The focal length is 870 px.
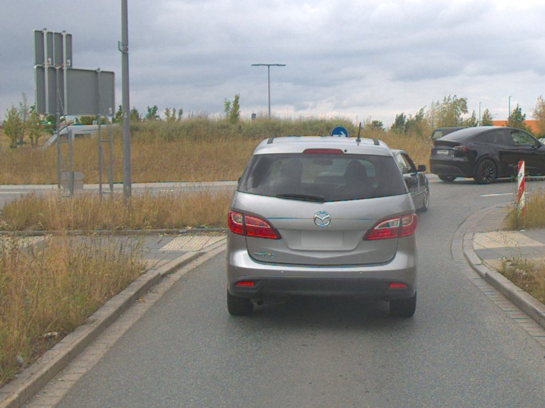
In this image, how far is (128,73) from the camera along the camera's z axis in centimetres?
1619

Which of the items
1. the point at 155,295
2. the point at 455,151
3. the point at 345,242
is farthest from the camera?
the point at 455,151

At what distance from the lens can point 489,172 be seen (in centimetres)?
2457

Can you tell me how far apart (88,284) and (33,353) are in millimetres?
1829

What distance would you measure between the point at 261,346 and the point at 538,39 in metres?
11.8

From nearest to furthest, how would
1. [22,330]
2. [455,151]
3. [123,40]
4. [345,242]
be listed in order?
[22,330] → [345,242] → [123,40] → [455,151]

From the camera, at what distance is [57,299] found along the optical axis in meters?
7.08

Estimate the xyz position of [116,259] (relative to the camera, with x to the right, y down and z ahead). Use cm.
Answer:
(-166, 56, 942)

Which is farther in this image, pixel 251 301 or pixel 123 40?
pixel 123 40

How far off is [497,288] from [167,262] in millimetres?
4207

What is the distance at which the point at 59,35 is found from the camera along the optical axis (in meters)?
17.0

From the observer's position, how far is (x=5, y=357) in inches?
213

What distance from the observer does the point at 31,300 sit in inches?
258

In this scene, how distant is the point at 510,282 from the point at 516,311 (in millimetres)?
915

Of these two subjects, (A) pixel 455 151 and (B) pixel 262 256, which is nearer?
(B) pixel 262 256

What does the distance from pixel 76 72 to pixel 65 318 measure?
1113 centimetres

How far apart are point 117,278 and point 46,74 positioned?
8.76 meters

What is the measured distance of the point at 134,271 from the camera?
31.2ft

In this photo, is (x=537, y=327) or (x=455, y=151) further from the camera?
(x=455, y=151)

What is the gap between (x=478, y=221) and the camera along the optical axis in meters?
15.9

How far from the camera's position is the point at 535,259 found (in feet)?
34.2

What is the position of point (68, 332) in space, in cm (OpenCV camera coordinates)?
(-159, 95, 693)

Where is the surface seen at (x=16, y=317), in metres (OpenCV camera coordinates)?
(-1.78, 0.75, 6.20)
